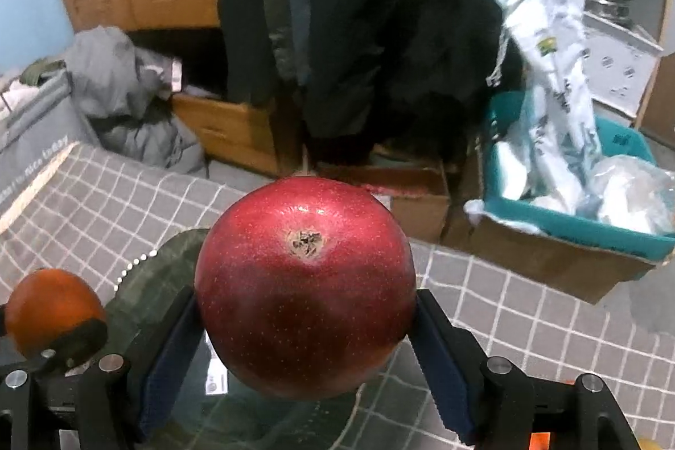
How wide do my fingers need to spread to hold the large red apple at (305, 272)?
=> 6.1 cm
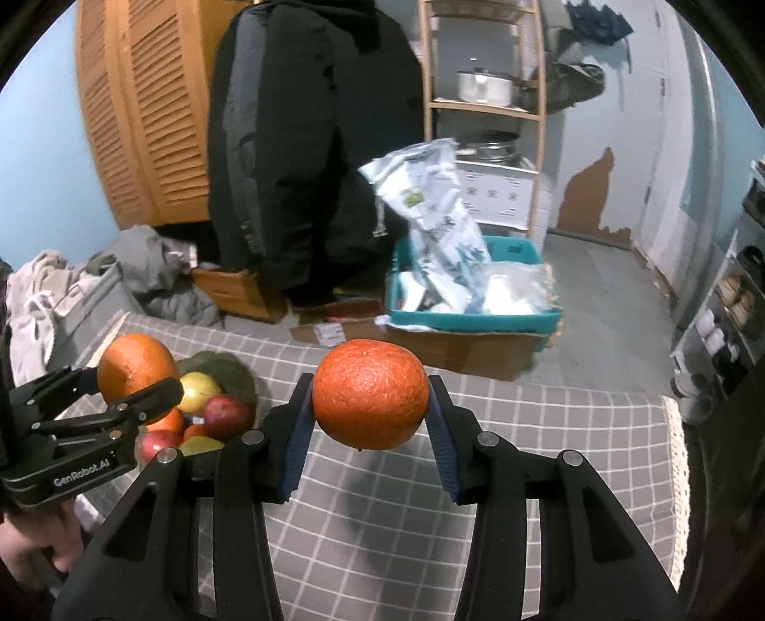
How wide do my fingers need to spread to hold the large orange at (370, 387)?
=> 4.0 cm
